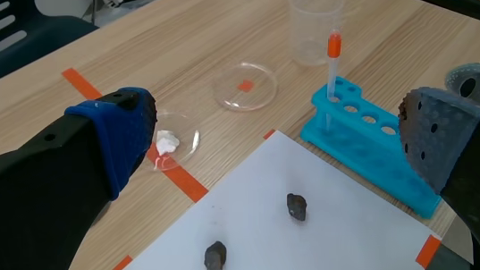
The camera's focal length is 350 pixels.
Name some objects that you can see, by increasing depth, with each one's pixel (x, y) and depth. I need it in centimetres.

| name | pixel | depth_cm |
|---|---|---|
| test tube | [333, 49] | 32.4 |
| dark gray rock | [296, 204] | 35.2 |
| blue test tube rack | [363, 136] | 41.3 |
| white crumpled material | [166, 142] | 42.0 |
| clear petri dish | [182, 126] | 45.6 |
| clear petri dish | [243, 87] | 50.2 |

